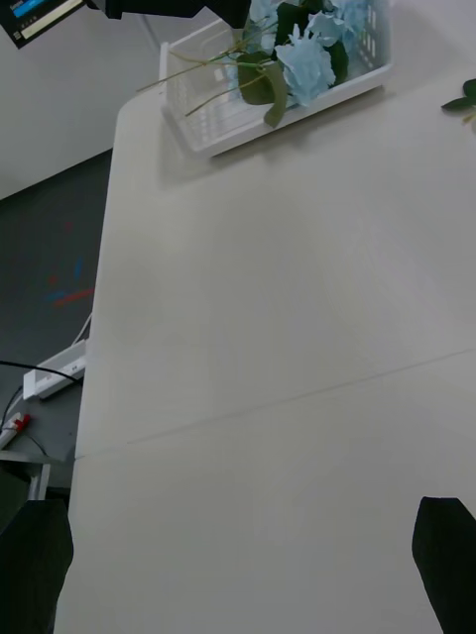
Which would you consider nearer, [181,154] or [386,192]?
[386,192]

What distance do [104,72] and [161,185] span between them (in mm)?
1888

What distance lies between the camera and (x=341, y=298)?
0.43 meters

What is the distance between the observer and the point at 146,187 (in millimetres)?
712

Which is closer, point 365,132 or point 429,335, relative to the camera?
point 429,335

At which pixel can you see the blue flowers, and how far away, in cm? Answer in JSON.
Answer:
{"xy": [306, 62], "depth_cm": 55.2}

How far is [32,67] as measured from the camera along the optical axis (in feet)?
6.74

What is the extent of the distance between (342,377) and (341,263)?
146 millimetres

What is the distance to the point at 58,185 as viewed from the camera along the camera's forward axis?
255.6 centimetres

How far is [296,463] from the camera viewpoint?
359mm

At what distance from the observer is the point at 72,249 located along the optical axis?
2.09m

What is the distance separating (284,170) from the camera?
1.928 ft

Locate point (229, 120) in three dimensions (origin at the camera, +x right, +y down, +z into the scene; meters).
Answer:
(-0.006, -0.362, 0.708)

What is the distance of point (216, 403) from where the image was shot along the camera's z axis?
422mm

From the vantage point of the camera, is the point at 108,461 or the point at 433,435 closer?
the point at 433,435

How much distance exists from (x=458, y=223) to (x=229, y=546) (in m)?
0.41

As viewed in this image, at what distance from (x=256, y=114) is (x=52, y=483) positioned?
741 millimetres

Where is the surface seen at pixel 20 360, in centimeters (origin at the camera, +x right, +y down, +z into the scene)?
(-96.8, 19.0, 176.4)
